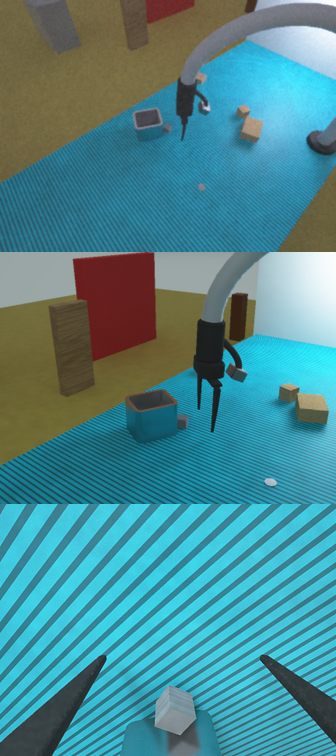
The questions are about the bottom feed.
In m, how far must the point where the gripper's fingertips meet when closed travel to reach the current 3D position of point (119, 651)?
0.045

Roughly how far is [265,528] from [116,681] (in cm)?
13.6

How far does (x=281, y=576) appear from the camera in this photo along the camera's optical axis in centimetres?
9.5

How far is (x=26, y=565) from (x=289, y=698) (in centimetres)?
20.9

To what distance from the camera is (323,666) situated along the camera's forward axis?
0.124 metres

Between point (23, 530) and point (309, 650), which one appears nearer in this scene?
point (23, 530)

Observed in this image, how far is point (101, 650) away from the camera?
4.50 inches

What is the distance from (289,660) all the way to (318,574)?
61 millimetres

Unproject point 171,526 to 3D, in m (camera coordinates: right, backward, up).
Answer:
(0.002, -0.083, 0.052)

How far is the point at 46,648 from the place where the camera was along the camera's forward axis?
113 mm

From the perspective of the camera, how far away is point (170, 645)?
11.4 centimetres

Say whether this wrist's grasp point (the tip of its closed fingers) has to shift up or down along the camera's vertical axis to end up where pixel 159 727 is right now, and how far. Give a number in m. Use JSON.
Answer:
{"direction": "down", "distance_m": 0.053}

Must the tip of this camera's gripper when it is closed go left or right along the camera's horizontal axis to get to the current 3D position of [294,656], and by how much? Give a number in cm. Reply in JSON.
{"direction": "right", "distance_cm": 8.2}

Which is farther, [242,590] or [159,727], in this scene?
[159,727]

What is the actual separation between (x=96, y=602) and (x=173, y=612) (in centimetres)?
4.7

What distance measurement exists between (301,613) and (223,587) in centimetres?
5.6

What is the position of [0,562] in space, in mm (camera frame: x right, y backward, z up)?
(-91, -88, 37)

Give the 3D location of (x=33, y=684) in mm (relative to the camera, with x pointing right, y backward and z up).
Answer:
(-104, -127, -42)

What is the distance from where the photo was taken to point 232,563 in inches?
3.58

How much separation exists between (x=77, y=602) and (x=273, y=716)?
184 millimetres

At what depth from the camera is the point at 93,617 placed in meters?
0.103

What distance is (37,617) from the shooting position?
103mm

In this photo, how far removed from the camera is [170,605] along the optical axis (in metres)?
0.101

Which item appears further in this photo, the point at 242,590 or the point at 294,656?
the point at 294,656

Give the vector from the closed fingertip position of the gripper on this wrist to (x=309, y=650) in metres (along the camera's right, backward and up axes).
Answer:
(0.091, -0.013, 0.003)
